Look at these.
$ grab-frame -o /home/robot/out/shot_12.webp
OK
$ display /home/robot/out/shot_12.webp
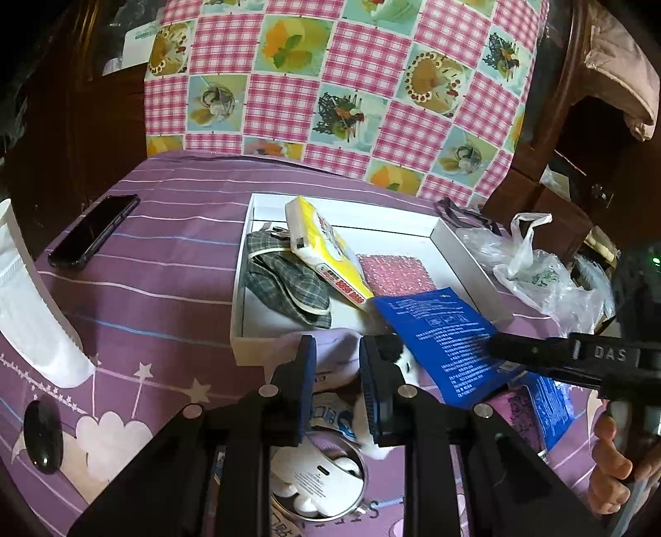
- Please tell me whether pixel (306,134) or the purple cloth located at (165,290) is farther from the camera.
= pixel (306,134)
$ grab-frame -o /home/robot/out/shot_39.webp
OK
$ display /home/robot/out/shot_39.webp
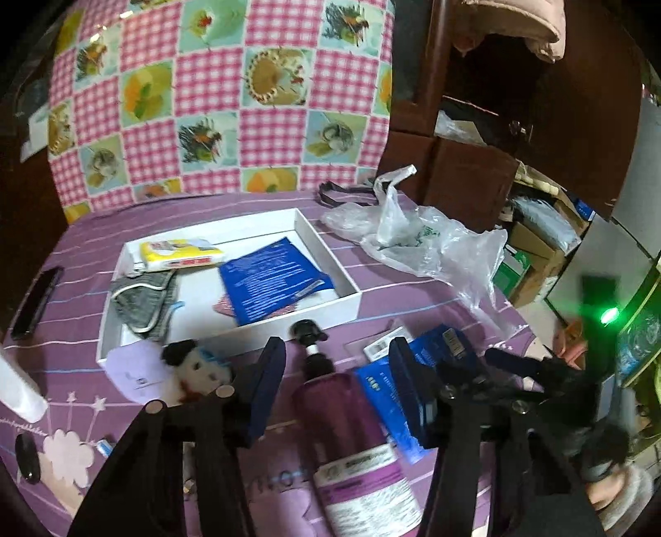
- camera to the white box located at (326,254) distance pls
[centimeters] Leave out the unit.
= 29.2
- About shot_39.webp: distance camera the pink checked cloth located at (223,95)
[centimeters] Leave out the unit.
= 32.2
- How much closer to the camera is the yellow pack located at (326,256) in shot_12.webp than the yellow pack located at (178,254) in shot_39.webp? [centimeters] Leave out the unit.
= 6.8
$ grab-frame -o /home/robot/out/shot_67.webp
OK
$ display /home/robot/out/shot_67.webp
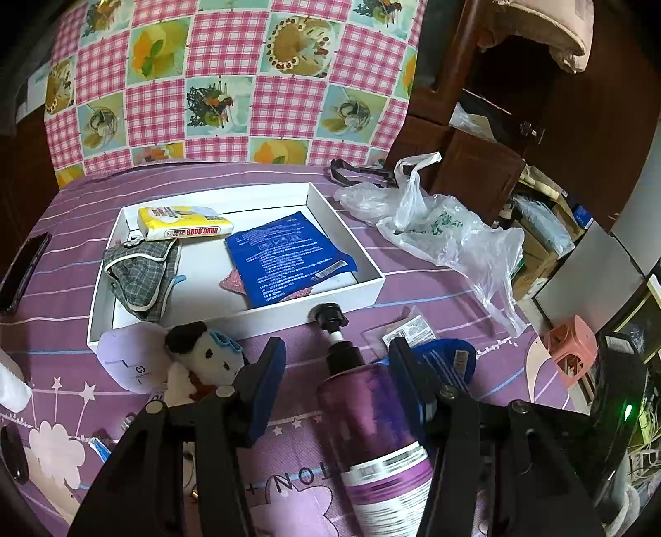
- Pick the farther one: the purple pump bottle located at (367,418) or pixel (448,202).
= pixel (448,202)
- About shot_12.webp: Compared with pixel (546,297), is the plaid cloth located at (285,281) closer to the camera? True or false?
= true
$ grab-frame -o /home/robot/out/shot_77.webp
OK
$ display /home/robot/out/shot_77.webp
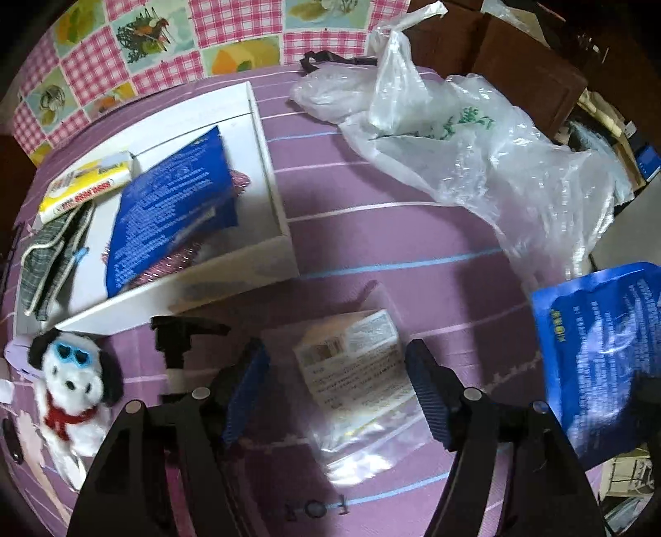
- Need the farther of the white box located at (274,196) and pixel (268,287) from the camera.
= pixel (268,287)
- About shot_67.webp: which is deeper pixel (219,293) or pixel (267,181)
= pixel (267,181)
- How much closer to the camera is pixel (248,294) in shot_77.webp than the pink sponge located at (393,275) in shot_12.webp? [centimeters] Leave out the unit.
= 12.1
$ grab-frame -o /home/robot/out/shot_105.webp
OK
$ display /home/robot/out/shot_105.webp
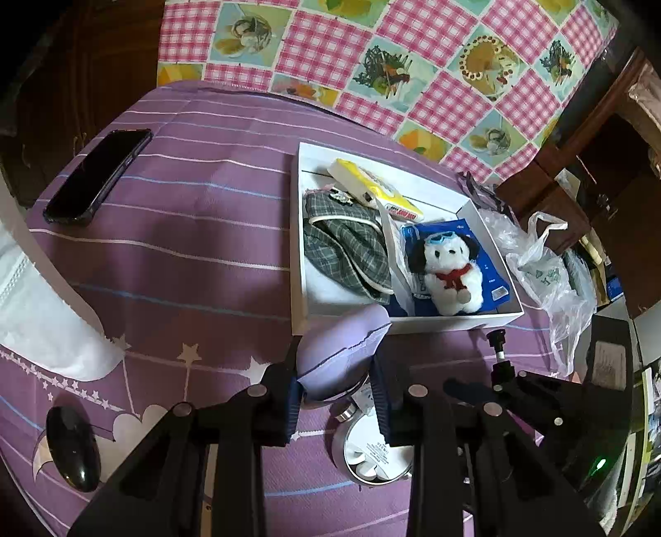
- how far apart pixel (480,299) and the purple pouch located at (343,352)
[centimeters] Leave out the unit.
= 17.1
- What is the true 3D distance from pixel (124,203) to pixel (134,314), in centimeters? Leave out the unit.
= 11.8
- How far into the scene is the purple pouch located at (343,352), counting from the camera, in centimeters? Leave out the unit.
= 9.1
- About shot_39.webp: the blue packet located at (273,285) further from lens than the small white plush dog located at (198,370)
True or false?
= true
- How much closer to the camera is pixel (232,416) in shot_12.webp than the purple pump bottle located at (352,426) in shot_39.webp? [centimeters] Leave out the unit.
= 7.0
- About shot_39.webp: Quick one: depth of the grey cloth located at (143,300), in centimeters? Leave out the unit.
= 18.4
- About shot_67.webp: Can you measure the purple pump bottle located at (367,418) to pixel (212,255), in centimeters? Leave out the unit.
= 22.6
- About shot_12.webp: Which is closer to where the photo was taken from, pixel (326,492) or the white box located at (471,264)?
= pixel (326,492)
